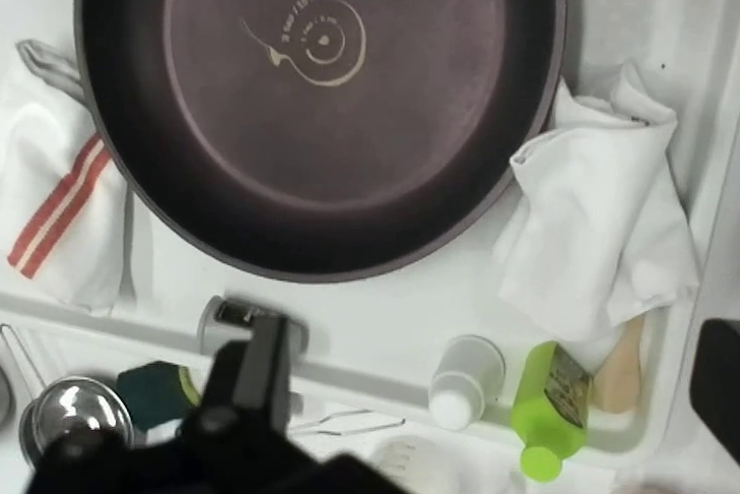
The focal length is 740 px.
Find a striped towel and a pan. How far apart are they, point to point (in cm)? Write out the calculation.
Striped towel: at (52, 186), depth ≈ 54.3 cm
Pan: at (321, 43), depth ≈ 50.0 cm
Offset across the image ≈ 21.8 cm
Depth offset = 54.3 − 50.0 = 4.3 cm
Straight-line distance = √(offset across the image² + depth offset²) = √(21.8² + 4.3²) = 22.2 cm
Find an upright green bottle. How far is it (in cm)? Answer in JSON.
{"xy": [549, 405], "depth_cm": 43.7}
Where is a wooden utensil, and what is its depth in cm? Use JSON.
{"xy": [617, 378], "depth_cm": 49.0}
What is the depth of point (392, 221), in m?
0.502
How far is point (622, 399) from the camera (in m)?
0.493
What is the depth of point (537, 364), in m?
0.486
